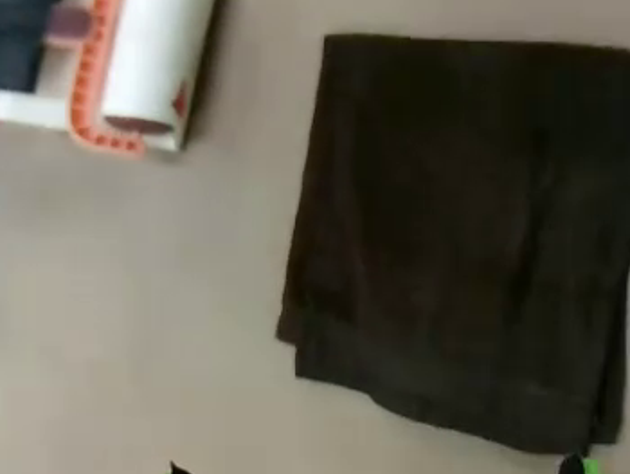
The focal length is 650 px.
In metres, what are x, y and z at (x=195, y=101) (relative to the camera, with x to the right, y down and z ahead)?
(-0.072, -0.081, 0.388)

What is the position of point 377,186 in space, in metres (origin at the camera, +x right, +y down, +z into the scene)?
(0.028, -0.023, 0.303)

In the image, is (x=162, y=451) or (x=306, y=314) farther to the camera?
(x=162, y=451)

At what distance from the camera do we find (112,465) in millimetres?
407

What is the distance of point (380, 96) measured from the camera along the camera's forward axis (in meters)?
0.31

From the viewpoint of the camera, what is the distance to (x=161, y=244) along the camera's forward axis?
1.285 ft

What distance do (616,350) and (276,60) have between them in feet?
0.75

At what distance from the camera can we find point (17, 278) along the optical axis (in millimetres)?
494

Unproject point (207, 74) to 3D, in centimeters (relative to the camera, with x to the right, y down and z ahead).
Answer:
(-6.4, -9.7, 38.3)

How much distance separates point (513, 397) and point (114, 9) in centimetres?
29.2

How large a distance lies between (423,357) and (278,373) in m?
0.09

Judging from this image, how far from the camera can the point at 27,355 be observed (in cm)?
47.8

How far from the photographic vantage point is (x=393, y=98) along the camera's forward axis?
303 millimetres

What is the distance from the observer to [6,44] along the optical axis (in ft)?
1.11

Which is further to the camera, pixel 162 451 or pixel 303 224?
pixel 162 451

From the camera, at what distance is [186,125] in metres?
0.39

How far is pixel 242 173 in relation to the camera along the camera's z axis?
1.176 feet

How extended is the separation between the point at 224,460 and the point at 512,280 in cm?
19.2

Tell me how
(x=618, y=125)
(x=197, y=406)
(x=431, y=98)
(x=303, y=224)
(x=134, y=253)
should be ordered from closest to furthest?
(x=618, y=125) → (x=431, y=98) → (x=303, y=224) → (x=197, y=406) → (x=134, y=253)

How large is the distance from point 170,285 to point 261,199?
8.3 centimetres

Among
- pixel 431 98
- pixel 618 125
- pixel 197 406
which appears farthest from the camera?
pixel 197 406

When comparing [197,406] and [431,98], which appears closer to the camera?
[431,98]

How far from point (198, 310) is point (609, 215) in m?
0.23
